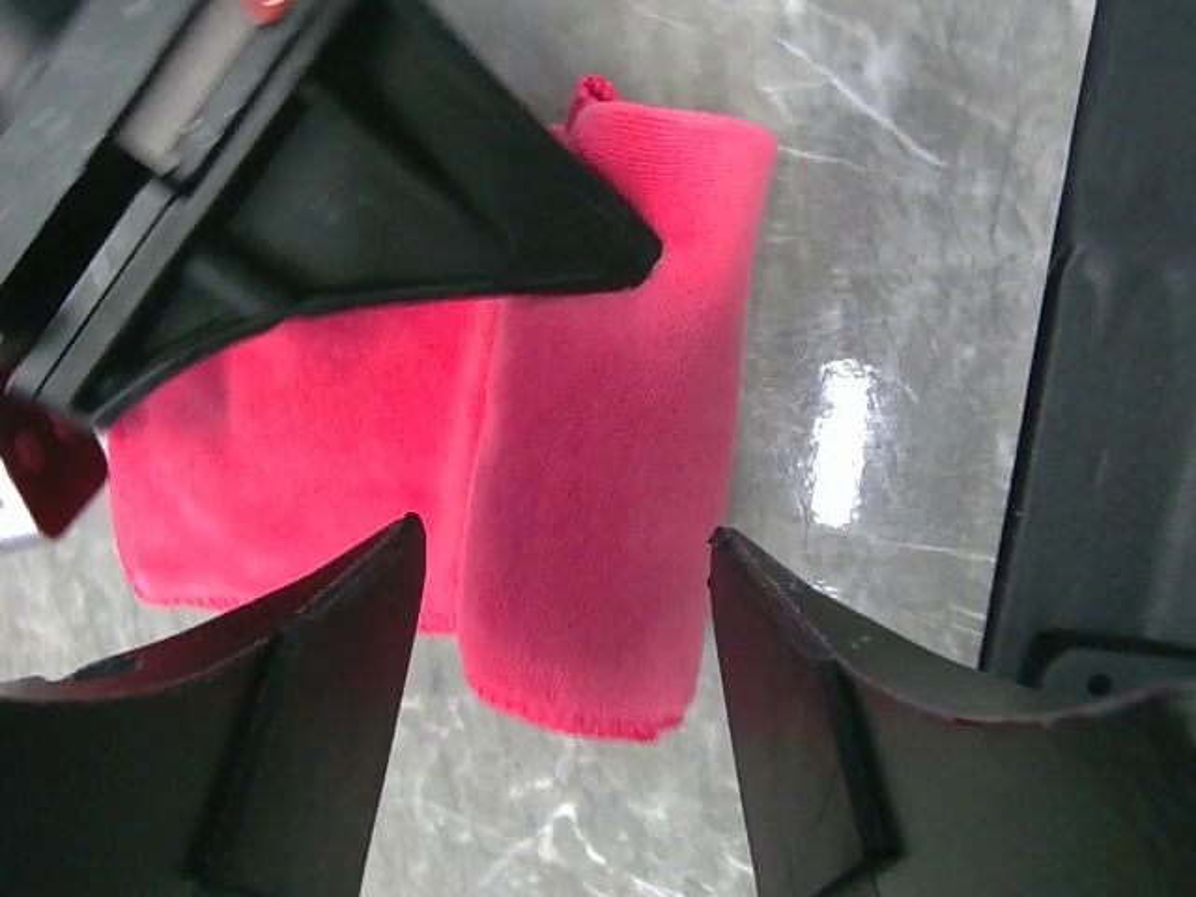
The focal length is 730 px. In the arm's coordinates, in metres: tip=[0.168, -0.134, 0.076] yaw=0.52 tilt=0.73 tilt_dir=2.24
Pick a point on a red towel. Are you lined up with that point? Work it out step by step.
Red towel: pixel (554, 434)
Spot straight below the gripper: (581, 517)
Error right in the picture ≈ -0.007 m
Error up in the picture ≈ 0.019 m
Picture right, in the arm's axes = (cos(yaw), sin(yaw)) = (cos(0.52), sin(0.52)) = (0.868, 0.497)
Picture up, in the arm's axes = (-sin(yaw), cos(yaw)) = (-0.497, 0.868)
Move = error right × picture right + error up × picture up = -0.007 × (0.868, 0.497) + 0.019 × (-0.497, 0.868) = (-0.016, 0.013) m
New position = tip + move = (0.168, -0.134) + (-0.016, 0.013) = (0.152, -0.121) m
Distance to move = √((-0.016)² + 0.013²) = 0.021 m
Lined up (within 0.02 m)? 0.021 ≥ 0.02, so no
